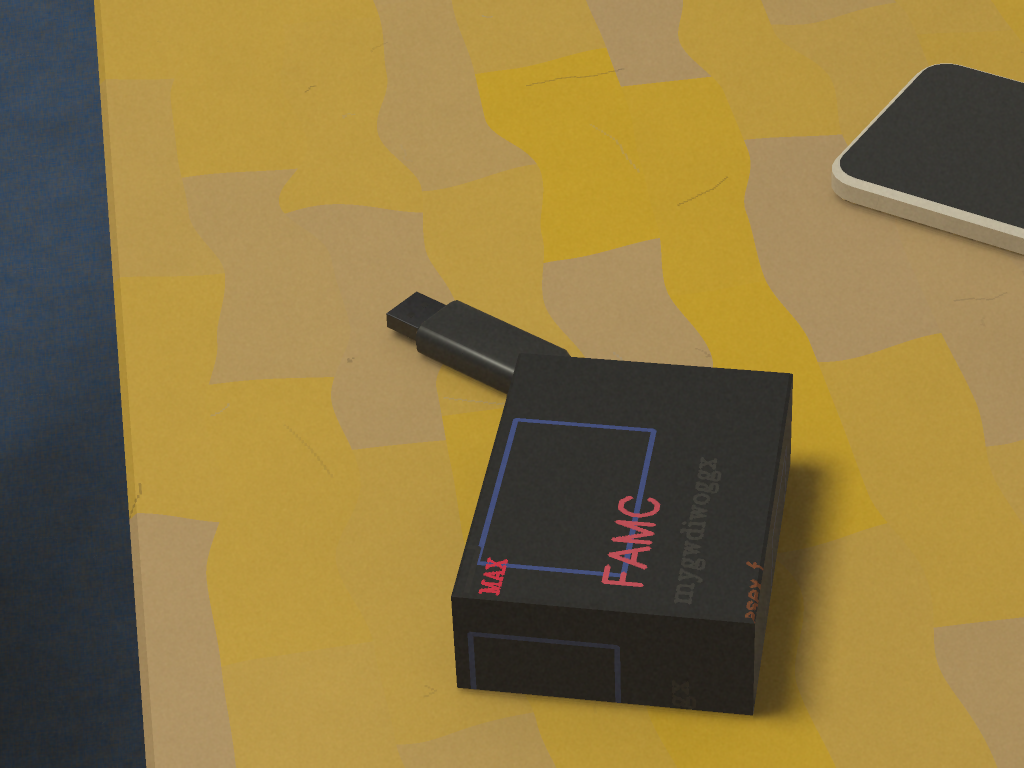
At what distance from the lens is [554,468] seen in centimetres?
62.8

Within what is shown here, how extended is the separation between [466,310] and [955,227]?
0.437ft

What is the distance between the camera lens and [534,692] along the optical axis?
610 millimetres

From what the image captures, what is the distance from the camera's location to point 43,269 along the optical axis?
213.0 centimetres

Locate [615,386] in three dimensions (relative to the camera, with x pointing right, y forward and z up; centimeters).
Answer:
(2.4, 65.1, -0.1)

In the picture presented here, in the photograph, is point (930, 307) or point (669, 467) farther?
point (930, 307)

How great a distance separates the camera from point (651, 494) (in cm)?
62.0

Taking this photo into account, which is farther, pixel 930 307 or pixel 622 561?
pixel 930 307

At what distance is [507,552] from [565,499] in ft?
0.070

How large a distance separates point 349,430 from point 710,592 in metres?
0.128

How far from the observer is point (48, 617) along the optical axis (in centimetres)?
182.1

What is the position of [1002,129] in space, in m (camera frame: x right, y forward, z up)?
(0.133, 0.767, 0.069)

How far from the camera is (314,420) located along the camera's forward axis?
2.265 ft

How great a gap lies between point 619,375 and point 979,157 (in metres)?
0.155

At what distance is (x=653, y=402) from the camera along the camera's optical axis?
0.646 meters

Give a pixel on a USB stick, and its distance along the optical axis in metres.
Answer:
(467, 338), 0.700 metres

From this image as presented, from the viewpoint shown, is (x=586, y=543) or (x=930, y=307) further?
(x=930, y=307)

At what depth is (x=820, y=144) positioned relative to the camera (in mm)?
779
